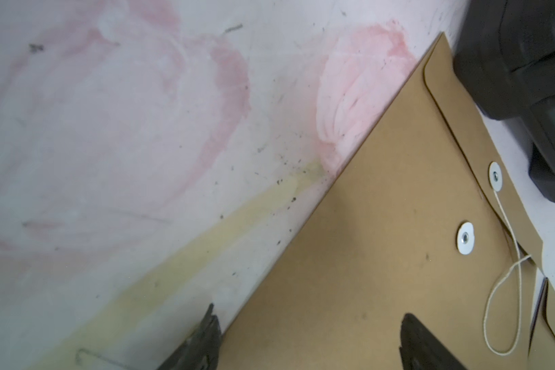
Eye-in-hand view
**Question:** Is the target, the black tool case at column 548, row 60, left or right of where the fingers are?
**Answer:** right

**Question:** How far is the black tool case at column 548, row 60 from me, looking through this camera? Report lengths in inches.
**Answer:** 5.5

